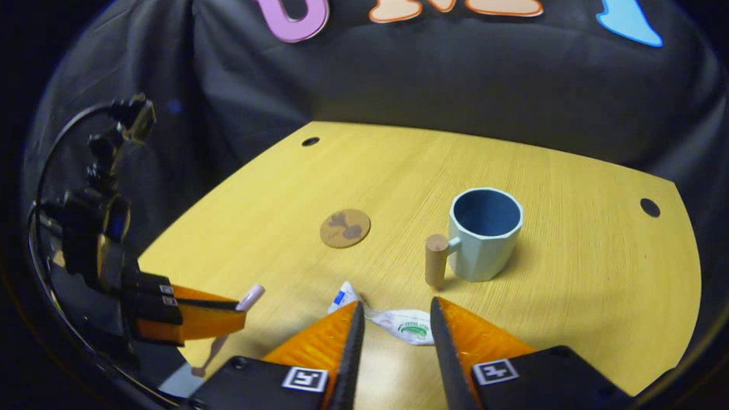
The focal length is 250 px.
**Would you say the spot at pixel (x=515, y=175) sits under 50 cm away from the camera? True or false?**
true

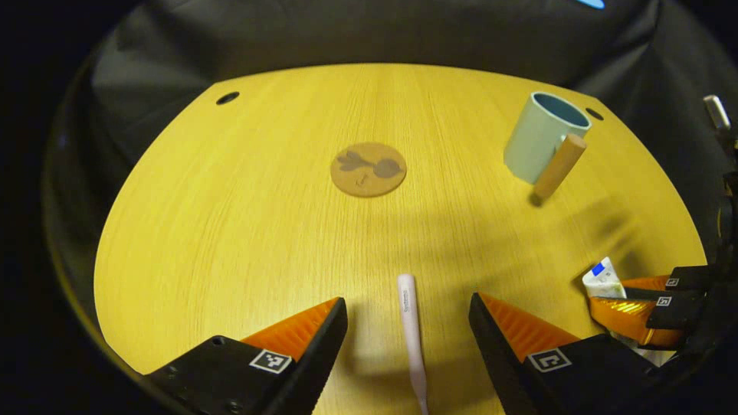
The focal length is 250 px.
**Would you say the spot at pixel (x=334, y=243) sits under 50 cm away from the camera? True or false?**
true

